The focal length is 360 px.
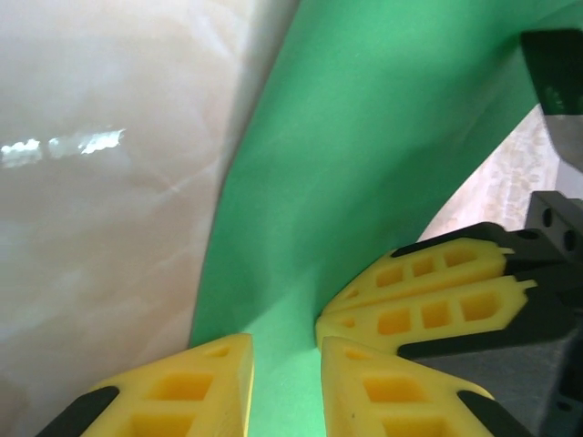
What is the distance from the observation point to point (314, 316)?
4.75 inches

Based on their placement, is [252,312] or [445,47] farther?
[445,47]

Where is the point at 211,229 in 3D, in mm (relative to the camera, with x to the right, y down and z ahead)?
(-18, 2, 85)

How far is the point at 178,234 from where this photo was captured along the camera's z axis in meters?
0.08

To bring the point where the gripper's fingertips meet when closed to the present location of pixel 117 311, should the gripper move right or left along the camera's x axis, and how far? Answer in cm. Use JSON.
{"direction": "left", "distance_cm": 3.5}

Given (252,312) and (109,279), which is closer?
(109,279)

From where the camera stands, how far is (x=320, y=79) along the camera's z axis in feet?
0.31

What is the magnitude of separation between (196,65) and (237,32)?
0.01 metres

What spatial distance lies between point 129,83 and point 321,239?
70 mm

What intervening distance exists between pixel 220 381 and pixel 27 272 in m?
0.04

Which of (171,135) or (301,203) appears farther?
(301,203)

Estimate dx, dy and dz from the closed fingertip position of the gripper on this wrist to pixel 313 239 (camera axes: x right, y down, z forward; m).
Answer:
(0.008, -0.029, 0.017)

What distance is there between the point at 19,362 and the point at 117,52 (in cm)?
5.7

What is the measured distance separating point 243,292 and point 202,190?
30 millimetres

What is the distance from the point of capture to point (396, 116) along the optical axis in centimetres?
12.0

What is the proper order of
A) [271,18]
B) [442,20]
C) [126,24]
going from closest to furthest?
[126,24], [271,18], [442,20]

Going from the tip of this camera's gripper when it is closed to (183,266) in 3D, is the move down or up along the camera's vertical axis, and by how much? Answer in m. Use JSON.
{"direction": "up", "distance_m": 0.024}

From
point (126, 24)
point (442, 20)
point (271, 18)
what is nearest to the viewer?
point (126, 24)

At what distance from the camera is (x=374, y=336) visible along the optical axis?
0.10 meters

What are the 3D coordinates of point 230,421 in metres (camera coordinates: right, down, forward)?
(-0.010, 0.036, 0.064)

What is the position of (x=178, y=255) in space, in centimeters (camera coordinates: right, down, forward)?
(-2.4, 0.8, 8.0)

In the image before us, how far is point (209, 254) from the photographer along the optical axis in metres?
0.09

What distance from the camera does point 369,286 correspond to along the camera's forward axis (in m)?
0.12

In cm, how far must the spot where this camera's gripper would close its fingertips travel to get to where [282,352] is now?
2.0

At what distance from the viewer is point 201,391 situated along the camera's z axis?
7.3 centimetres

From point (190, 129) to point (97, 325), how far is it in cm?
4.4

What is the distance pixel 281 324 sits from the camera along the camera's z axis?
109mm
